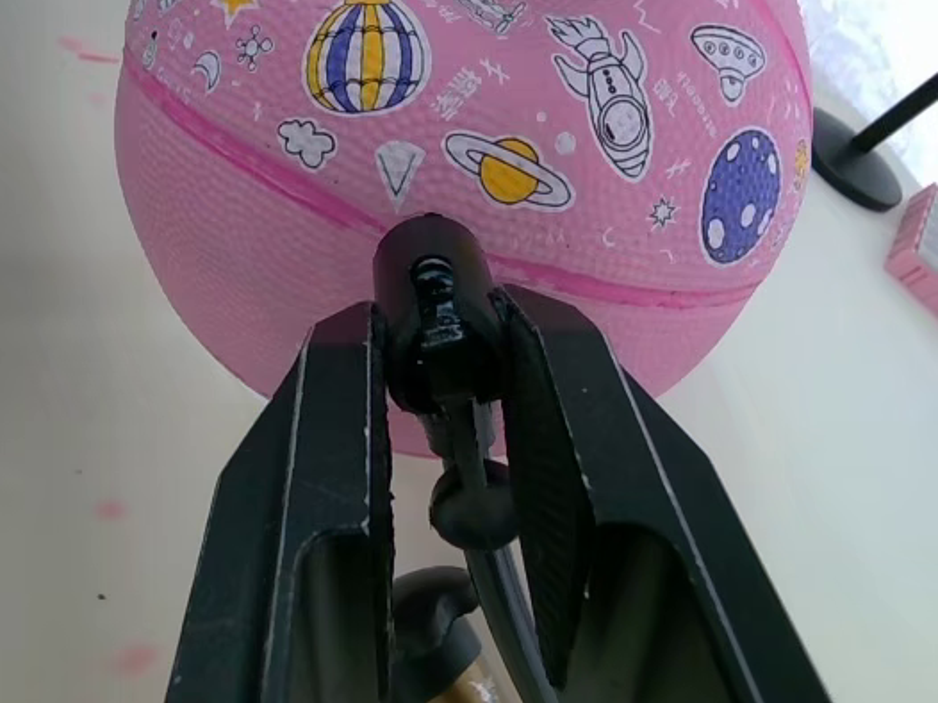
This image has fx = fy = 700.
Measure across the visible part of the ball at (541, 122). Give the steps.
Actual size ≈ 14.2 cm
Edge pixels: (116, 122), (810, 122)
Size in the image = 810 − 116 = 694 px
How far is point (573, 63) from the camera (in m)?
0.116
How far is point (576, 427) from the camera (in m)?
0.066
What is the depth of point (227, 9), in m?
0.124
